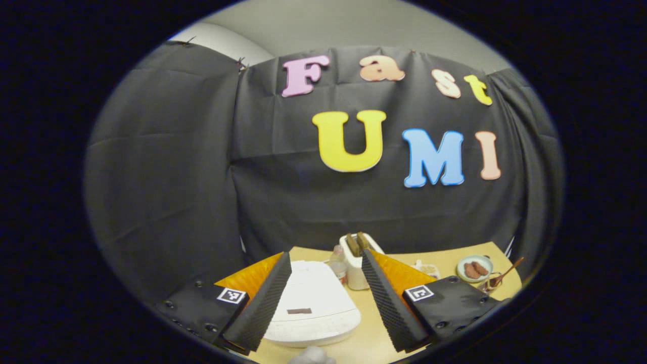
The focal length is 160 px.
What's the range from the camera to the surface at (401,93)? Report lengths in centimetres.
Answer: The depth is 63.9 cm.
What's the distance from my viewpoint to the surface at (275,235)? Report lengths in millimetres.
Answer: 884 mm.
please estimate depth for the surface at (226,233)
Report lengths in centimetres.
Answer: Close to 78.9 cm.
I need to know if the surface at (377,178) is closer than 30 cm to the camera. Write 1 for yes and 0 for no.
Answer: 0
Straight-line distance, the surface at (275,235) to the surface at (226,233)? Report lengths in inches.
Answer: It's about 11.9 in.
